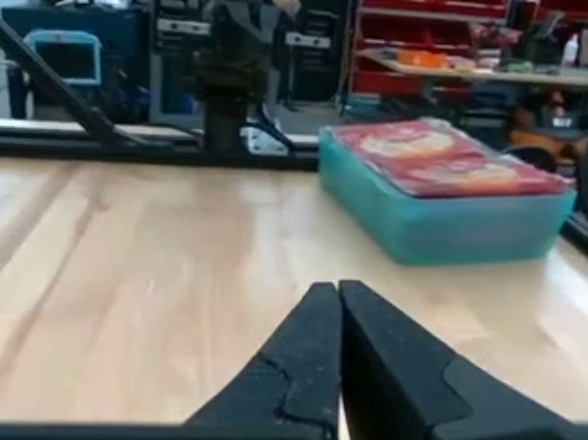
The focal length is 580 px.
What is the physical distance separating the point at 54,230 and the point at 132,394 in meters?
0.247

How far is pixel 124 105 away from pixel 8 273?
7.468 feet

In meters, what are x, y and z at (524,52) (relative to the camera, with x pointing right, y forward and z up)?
(1.327, 3.374, 0.969)

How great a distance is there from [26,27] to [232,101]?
7.113 feet

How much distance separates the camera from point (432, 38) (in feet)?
13.839

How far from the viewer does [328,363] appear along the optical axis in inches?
2.83

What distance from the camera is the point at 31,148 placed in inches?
27.87

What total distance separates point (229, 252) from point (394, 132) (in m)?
0.293

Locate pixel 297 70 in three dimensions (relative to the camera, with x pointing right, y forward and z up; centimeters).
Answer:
(0.3, 59.0, 15.2)

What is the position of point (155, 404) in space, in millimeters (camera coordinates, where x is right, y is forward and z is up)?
(-80, 334, -106)

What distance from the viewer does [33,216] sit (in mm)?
555

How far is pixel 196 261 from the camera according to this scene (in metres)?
0.501

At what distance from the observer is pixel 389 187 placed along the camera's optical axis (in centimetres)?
54.0

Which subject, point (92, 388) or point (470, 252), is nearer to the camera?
point (92, 388)

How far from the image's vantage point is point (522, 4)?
13.368ft

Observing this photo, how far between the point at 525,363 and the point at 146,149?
50.3 cm

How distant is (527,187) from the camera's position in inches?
21.21

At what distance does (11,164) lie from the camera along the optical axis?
686mm

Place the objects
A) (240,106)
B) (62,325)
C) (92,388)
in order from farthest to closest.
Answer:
1. (240,106)
2. (62,325)
3. (92,388)

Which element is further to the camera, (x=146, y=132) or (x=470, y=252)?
(x=146, y=132)

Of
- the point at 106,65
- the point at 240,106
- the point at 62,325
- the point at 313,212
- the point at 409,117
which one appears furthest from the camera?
the point at 409,117

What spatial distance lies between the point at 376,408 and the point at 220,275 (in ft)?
1.348

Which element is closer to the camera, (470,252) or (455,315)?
(455,315)
